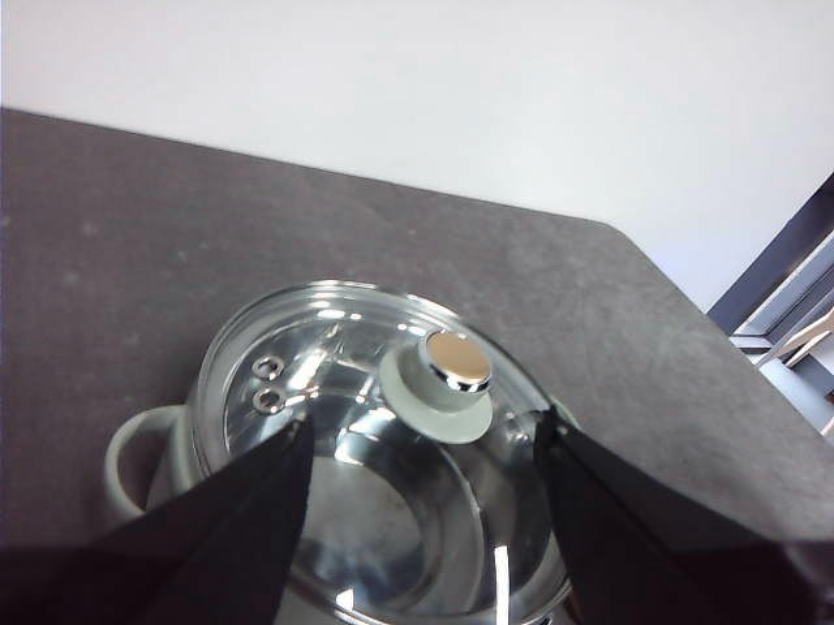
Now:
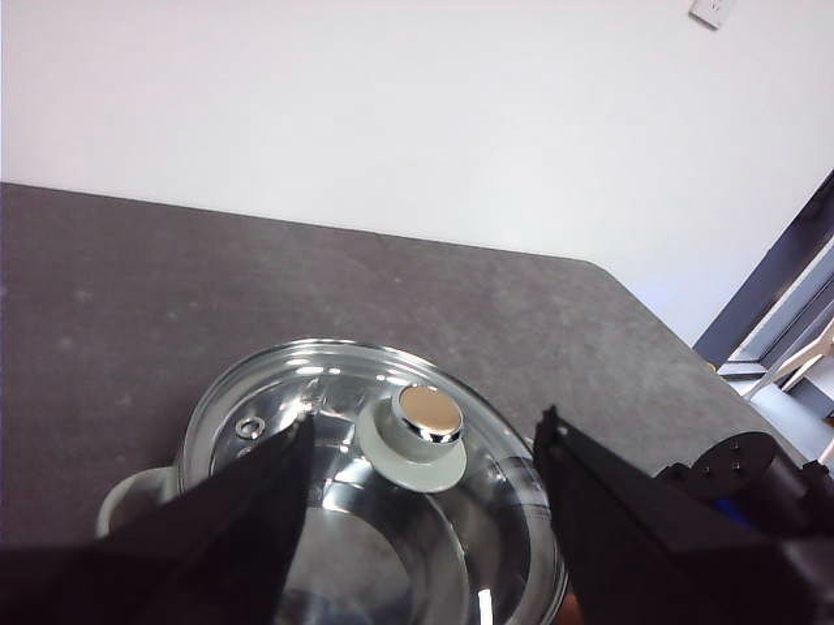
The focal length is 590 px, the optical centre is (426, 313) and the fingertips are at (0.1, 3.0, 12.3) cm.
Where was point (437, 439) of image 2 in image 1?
[464, 388]
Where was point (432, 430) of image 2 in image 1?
[460, 378]
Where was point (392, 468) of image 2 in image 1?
[415, 416]
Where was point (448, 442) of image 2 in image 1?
[476, 391]
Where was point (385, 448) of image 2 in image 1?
[408, 395]
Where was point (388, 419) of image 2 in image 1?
[412, 367]
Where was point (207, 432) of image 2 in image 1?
[222, 371]
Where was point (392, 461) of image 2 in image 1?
[416, 409]
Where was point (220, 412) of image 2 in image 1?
[236, 350]
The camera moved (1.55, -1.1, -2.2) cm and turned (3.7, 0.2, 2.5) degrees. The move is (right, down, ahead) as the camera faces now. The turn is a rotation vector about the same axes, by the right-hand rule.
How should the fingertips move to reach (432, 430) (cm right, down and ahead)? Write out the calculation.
Match in image 1: (460, 378)
Lens distortion: small
With the camera's turn undone = (460, 378) rotated by (-3.7, -0.2, -2.5) degrees = (462, 415)
Parallax in x = 462 - 432 = 30 px
Pixels from centre = 462 - 426 = 36 px
Depth = (focal length · move right - pixels from centre · move ahead) / parallax = (590 · 1.55 - 36 · (-2.2)) / 30 = (914.5 - (-79.2)) / 30 = 993.7 / 30 = 33.1 cm
Right of the camera = (x - centre x) · depth / focal length = (432 - 426) · 33.1 / 590 = 0.3 cm
Down from the camera = (y - centre y) · depth / focal length = (430 - 313) · 33.1 / 590 = 6.6 cm
From the fingertips = (right, down, depth) - fingertips = (0.3, 6.6, 33.1) - (0.1, 3.0, 12.3) = (0.2, 3.6, 20.8) cm
Between the fingers? no
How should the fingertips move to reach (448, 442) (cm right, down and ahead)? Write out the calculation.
Match in image 1: (476, 391)
Lens distortion: small
With the camera's turn undone = (476, 391) rotated by (-3.7, -0.2, -2.5) degrees = (479, 428)
Parallax in x = 479 - 448 = 31 px
Pixels from centre = 479 - 426 = 53 px
Depth = (focal length · move right - pixels from centre · move ahead) / parallax = (590 · 1.55 - 53 · (-2.2)) / 31 = (914.5 - (-116.6)) / 31 = 1031.1 / 31 = 33.3 cm
Right of the camera = (x - centre x) · depth / focal length = (448 - 426) · 33.3 / 590 = 1.2 cm
Down from the camera = (y - centre y) · depth / focal length = (442 - 313) · 33.3 / 590 = 7.3 cm
From the fingertips = (right, down, depth) - fingertips = (1.2, 7.3, 33.3) - (0.1, 3.0, 12.3) = (1.1, 4.3, 21.0) cm
Between the fingers? no
